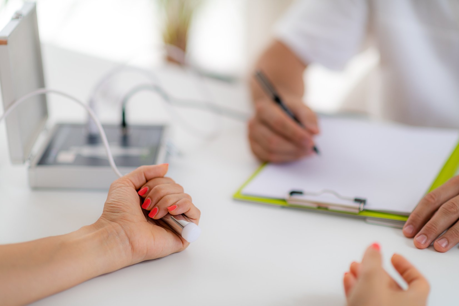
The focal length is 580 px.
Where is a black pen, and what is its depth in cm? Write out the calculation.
Position in the image: (276, 97)
Edge pixels: (256, 72), (318, 153)
Span in pixels = √((318 − 256)² + (153 − 72)²) = 102 px
Physical span ≈ 14.3 cm
Depth = focal length × physical span / span in pixels = 580 × 14.3 / 102 = 81.3 cm
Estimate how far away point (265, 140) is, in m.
0.778
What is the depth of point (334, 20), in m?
1.000
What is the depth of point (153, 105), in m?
1.002
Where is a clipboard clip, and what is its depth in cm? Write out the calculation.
Position in the image: (326, 200)
Edge pixels: (287, 196), (365, 204)
Span in pixels = √((365 − 287)² + (204 − 196)²) = 78 px
Physical span ≈ 9.1 cm
Depth = focal length × physical span / span in pixels = 580 × 9.1 / 78 = 67.7 cm
